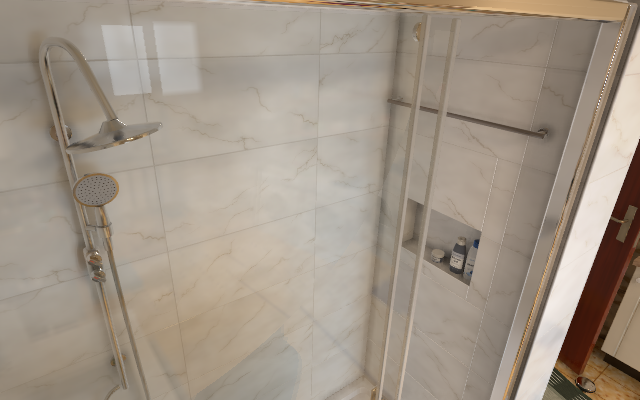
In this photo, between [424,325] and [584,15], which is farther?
[424,325]

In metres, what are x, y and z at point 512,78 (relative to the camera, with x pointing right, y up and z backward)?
(0.602, 0.380, -1.228)

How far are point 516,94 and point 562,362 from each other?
2079 millimetres

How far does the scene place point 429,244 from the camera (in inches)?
70.92

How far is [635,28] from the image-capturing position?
960 mm

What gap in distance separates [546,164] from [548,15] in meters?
0.593

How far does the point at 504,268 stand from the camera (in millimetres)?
1402

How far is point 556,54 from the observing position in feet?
3.652

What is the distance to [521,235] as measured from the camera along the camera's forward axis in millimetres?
1321

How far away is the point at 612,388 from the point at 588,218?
5.748 feet

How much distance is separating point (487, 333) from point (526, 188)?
0.612 meters

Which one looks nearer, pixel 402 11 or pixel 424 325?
pixel 402 11

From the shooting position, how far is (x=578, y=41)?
3.487 ft

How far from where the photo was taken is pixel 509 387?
144.7 cm

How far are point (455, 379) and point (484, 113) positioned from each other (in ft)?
3.771

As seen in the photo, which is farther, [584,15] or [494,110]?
[494,110]

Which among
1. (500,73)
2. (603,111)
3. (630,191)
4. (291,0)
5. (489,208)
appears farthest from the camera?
(630,191)

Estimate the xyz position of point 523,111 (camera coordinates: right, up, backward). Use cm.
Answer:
(63.4, 27.6, -122.3)

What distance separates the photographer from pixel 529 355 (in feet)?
4.588

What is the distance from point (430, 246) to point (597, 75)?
980 millimetres

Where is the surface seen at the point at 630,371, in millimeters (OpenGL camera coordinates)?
(1900, -1050, -2404)

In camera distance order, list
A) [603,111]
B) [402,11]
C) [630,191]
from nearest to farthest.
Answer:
[402,11] → [603,111] → [630,191]

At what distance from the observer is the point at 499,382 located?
146.4 cm
